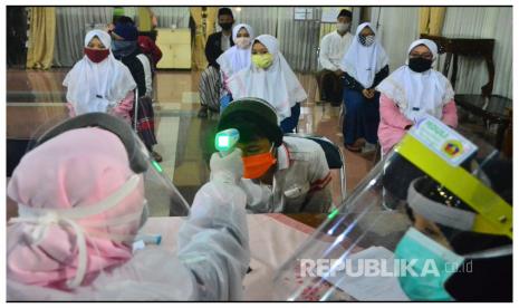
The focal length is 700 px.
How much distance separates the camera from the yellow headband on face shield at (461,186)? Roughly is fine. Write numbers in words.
Eight hundred forty-eight millimetres

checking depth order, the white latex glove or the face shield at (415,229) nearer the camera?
The face shield

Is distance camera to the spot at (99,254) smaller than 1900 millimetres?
Yes

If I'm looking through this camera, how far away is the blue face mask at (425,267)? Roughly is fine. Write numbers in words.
Nine hundred eleven millimetres

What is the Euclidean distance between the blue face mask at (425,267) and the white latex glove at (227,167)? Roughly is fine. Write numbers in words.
Five hundred fifty-eight millimetres

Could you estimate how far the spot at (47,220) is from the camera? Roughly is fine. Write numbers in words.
Eight hundred seventy-three millimetres

